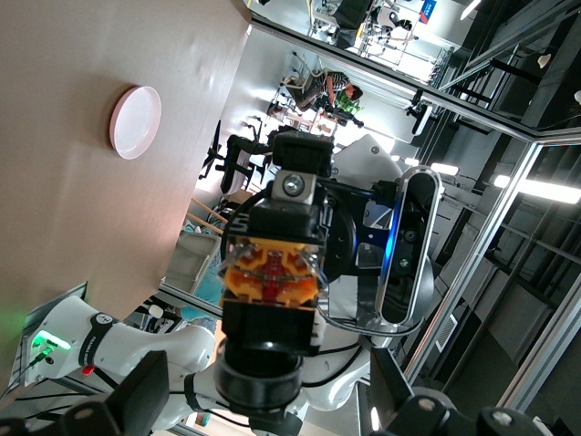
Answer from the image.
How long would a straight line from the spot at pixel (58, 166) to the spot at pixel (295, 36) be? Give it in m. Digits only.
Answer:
1.016
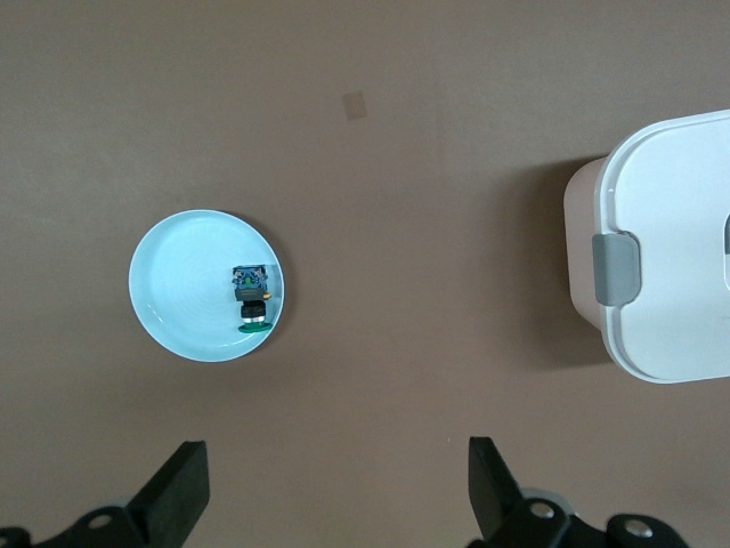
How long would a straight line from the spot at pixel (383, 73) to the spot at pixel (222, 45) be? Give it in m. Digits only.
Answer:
0.182
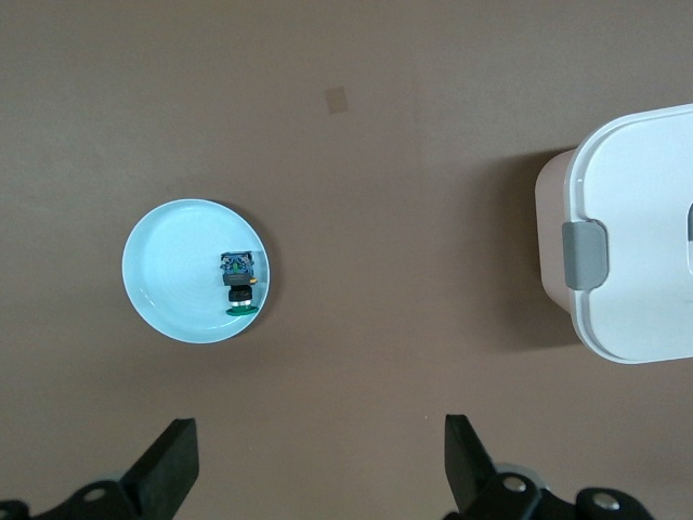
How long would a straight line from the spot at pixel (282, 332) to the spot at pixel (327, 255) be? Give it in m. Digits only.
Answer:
0.119
